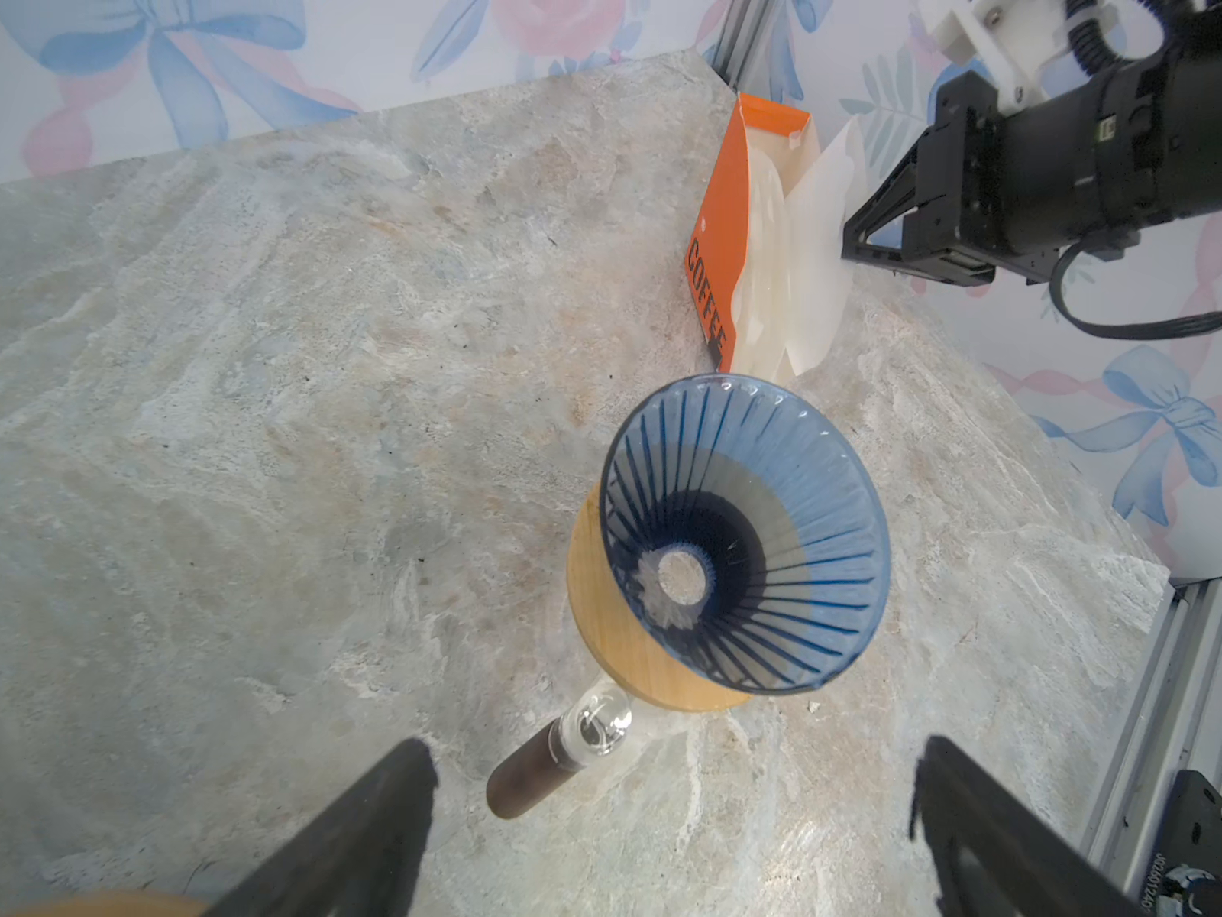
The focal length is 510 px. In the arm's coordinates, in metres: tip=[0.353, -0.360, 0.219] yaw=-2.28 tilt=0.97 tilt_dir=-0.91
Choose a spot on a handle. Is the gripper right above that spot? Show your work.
Handle: at (545, 774)
Where the gripper would land: (591, 761)
Gap right in the image ≈ -0.014 m
Gap up in the image ≈ -0.004 m
Image right, in the arm's axes = (cos(yaw), sin(yaw)) = (cos(-2.28), sin(-2.28)) = (-0.651, -0.759)
Image up, in the arm's axes = (-sin(yaw), cos(yaw)) = (0.759, -0.651)
Move = gap right × image right + gap up × image up = -0.014 × (-0.651, -0.759) + (-0.004) × (0.759, -0.651) = (0.006, 0.013) m
New position = tip + move = (0.353, -0.360) + (0.006, 0.013) = (0.359, -0.347) m
Distance to move = √(0.006² + 0.013²) = 0.014 m
Lined up (within 0.02 m)? 0.014 < 0.02, so yes
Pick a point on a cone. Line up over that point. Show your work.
Cone: at (744, 539)
Where the gripper would land: (591, 761)
Gap right in the image ≈ 0.055 m
Gap up in the image ≈ 0.076 m
Image right, in the arm's axes = (cos(yaw), sin(yaw)) = (cos(-2.28), sin(-2.28)) = (-0.651, -0.759)
Image up, in the arm's axes = (-sin(yaw), cos(yaw)) = (0.759, -0.651)
Move = gap right × image right + gap up × image up = 0.055 × (-0.651, -0.759) + 0.076 × (0.759, -0.651) = (0.022, -0.091) m
New position = tip + move = (0.353, -0.360) + (0.022, -0.091) = (0.375, -0.451) m
Distance to move = √(0.022² + (-0.091)²) = 0.094 m
Lined up already (within 0.02 m)? 0.094 ≥ 0.02, so no
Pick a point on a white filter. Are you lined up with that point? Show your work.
White filter: at (816, 238)
Where the gripper would land: (591, 761)
Gap right in the image ≈ 0.123 m
Gap up in the image ≈ 0.277 m
Image right, in the arm's axes = (cos(yaw), sin(yaw)) = (cos(-2.28), sin(-2.28)) = (-0.651, -0.759)
Image up, in the arm's axes = (-sin(yaw), cos(yaw)) = (0.759, -0.651)
Move = gap right × image right + gap up × image up = 0.123 × (-0.651, -0.759) + 0.277 × (0.759, -0.651) = (0.130, -0.274) m
New position = tip + move = (0.353, -0.360) + (0.130, -0.274) = (0.483, -0.634) m
Distance to move = √(0.130² + (-0.274)²) = 0.303 m
Lined up (within 0.02 m)? 0.303 ≥ 0.02, so no
